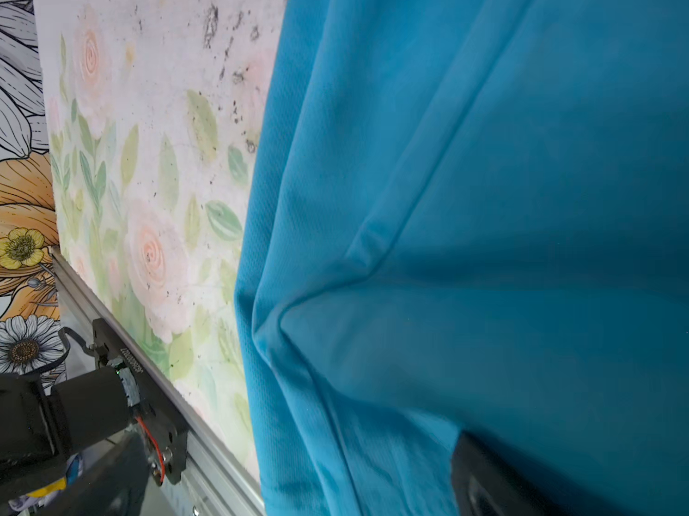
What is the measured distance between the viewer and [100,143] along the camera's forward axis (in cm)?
26.3

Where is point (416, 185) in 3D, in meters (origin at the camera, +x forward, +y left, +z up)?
(0.104, -0.022, 0.021)

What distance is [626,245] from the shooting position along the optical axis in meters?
0.09

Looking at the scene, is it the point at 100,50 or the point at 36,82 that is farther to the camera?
the point at 36,82

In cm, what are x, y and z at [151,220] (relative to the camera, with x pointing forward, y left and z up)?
(22.6, 15.3, 2.7)

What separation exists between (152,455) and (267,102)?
1.006 feet

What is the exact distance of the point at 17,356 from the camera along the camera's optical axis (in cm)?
42.8

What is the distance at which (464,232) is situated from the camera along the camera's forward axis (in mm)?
100

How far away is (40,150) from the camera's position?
1.284 ft

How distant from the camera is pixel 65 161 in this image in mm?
329

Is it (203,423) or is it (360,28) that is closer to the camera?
(360,28)

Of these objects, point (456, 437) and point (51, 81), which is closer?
point (456, 437)

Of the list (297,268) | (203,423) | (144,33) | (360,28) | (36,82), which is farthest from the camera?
(36,82)

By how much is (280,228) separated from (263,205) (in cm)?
1.8

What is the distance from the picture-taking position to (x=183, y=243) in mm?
204

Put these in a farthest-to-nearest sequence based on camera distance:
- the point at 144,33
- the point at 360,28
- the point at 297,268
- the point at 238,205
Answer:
the point at 144,33 → the point at 238,205 → the point at 297,268 → the point at 360,28

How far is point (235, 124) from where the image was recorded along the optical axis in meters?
0.16

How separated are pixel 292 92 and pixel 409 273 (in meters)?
0.08

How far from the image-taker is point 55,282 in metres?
0.44

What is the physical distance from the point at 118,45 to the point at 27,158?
1.057 feet

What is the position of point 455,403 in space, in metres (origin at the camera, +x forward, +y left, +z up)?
(0.096, -0.032, -0.040)

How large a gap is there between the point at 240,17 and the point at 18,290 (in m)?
0.55
